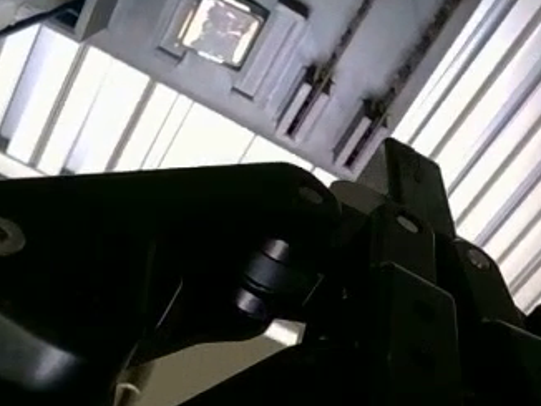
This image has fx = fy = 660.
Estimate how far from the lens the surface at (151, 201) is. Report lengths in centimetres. Its depth is about 10 centimetres.
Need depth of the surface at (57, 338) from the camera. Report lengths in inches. Its depth is about 3 inches.
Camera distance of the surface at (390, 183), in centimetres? The camera is 14 centimetres from the surface at (390, 183).
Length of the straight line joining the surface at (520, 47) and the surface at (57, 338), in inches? Straight line: 13 inches.
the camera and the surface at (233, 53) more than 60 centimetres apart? Nope.
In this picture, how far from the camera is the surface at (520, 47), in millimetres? Roughly 338 millimetres.
